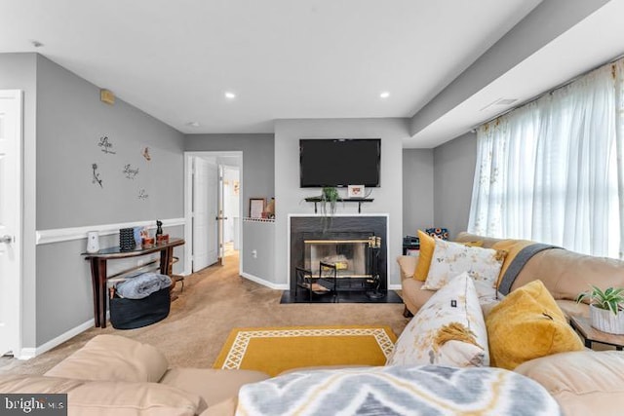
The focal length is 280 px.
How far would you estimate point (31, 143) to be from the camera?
2225 mm

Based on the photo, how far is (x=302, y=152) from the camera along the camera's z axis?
12.4ft

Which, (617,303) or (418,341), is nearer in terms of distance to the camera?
(418,341)

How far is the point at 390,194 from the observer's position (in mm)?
3861

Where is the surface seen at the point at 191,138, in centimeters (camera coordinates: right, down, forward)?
(-203, -117, 466)

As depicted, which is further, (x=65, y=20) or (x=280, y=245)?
(x=280, y=245)

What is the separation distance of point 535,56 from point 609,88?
64 cm

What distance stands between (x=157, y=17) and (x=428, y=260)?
2.83 metres

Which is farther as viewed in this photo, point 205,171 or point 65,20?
point 205,171

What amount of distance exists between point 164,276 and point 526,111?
4.07 m

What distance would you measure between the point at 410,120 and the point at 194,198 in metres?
3.67

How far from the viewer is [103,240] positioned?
9.59 ft

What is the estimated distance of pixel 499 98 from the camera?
8.32 ft

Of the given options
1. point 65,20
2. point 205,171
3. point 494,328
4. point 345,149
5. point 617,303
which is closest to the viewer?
point 494,328

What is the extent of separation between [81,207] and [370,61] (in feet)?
9.84

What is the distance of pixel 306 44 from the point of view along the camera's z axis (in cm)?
211

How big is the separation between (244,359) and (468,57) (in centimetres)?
305

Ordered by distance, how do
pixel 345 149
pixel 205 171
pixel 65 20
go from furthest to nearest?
pixel 205 171
pixel 345 149
pixel 65 20

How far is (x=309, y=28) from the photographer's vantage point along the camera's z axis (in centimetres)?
192

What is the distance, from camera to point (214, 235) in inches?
216

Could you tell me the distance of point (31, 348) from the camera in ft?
7.20

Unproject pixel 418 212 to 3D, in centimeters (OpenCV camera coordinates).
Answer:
(187, 9, 483)

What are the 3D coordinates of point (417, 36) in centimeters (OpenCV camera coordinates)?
(77, -125, 201)
